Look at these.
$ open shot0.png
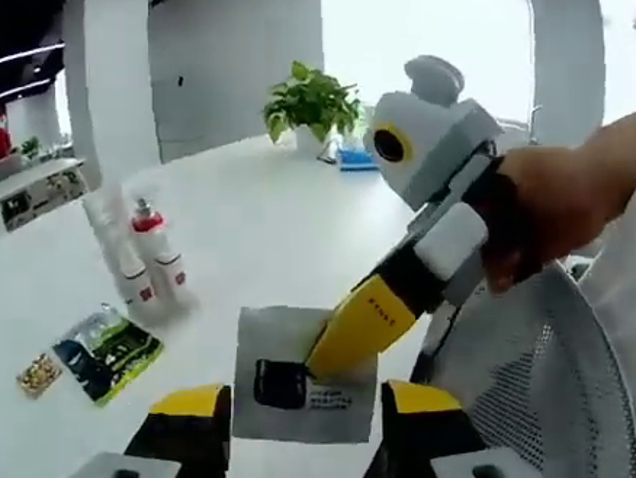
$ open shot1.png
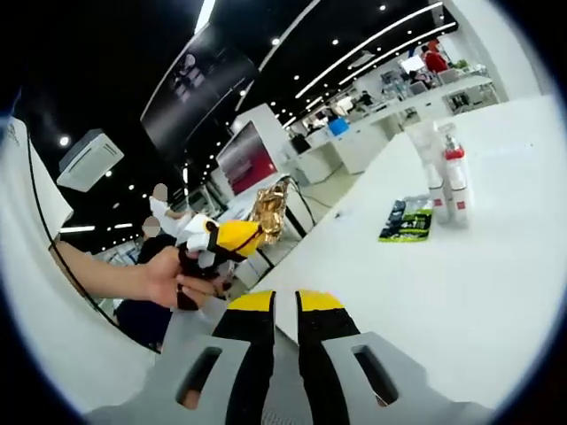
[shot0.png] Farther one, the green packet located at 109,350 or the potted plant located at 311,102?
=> The potted plant
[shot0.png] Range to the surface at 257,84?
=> 256.9cm
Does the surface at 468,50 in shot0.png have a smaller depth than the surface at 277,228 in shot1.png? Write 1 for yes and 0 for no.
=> 0
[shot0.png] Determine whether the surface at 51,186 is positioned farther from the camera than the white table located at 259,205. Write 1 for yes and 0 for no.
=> 1
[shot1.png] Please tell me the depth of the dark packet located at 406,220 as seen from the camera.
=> 34.5cm
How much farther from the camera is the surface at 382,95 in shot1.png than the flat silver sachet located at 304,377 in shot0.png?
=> 368.5cm
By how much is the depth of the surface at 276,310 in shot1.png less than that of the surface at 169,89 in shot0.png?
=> 255.5cm
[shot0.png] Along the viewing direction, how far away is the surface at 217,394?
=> 9.1cm
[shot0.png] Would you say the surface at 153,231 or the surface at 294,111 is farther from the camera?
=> The surface at 294,111
